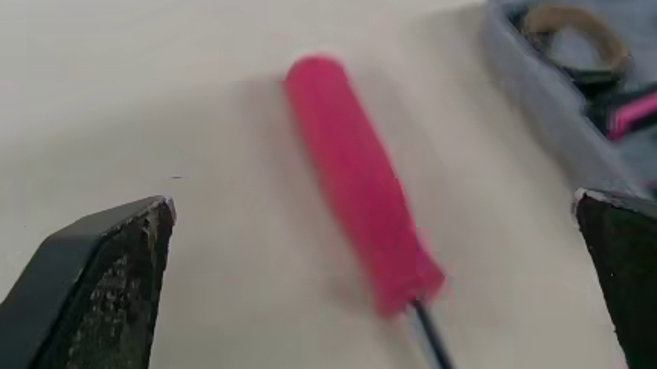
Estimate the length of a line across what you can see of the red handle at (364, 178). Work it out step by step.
True size ≈ 2.2 cm
Edge pixels: (325, 197), (393, 165)
Apparent size = sqrt((393 - 325)^2 + (197 - 165)^2) = 75 px
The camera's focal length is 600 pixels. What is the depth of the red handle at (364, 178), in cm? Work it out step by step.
Distance from the camera = focal length * true size / apparent size = 600 * 2.2 / 75 = 17.6 cm
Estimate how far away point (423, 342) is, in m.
0.149
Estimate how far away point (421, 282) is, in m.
0.156
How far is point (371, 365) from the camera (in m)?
0.144
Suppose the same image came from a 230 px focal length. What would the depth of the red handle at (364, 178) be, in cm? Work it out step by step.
Distance from the camera = focal length * true size / apparent size = 230 * 2.2 / 75 = 6.7 cm
